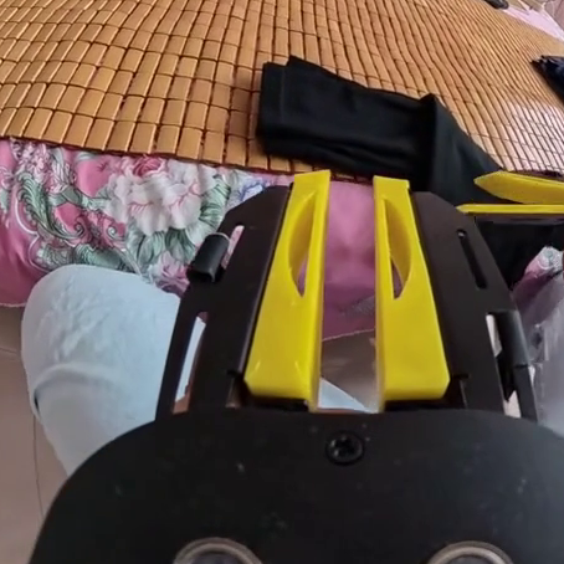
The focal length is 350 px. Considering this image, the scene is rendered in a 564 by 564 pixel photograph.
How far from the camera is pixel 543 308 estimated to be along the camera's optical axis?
0.364 metres

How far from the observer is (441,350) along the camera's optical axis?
0.226ft

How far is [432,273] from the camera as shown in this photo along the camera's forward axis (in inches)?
3.22

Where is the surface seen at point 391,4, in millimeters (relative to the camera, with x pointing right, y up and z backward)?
(189, 507, -482)

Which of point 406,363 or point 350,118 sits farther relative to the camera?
point 350,118

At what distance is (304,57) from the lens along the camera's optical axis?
0.363 m

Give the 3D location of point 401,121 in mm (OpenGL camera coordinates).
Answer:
(132, 177, -344)

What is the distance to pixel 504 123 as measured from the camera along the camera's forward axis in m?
0.416

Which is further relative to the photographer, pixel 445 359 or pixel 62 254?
pixel 62 254

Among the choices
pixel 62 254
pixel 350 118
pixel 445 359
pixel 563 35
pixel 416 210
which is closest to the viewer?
pixel 445 359

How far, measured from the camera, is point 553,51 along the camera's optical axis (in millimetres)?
638

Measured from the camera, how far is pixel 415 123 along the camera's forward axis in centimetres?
34.6

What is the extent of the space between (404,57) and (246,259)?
504 mm

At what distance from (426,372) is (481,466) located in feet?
0.075

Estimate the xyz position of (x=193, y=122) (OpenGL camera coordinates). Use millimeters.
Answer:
(-86, 138, -293)

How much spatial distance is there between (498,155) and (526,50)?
517 millimetres

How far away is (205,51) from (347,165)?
206mm

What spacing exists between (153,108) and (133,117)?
0.81 inches

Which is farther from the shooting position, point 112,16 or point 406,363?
point 112,16

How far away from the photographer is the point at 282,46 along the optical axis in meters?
0.360

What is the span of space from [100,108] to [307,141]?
201 millimetres

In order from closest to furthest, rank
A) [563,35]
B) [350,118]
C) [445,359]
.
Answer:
[445,359]
[350,118]
[563,35]

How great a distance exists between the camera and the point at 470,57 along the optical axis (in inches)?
18.64
